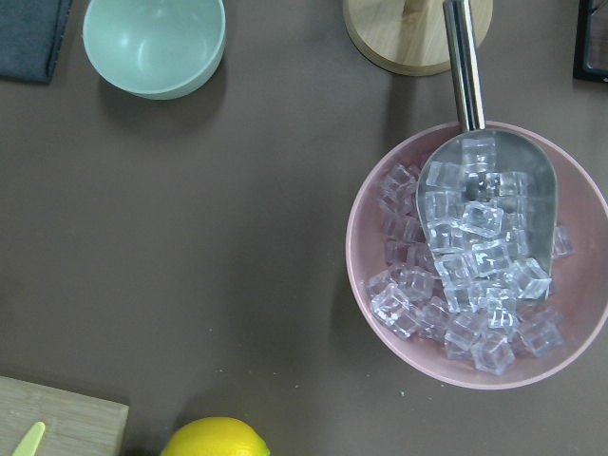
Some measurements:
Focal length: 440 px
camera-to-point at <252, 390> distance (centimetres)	42
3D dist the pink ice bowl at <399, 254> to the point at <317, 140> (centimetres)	14
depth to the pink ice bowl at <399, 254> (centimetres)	40
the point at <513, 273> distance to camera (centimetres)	33
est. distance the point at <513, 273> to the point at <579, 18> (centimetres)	30
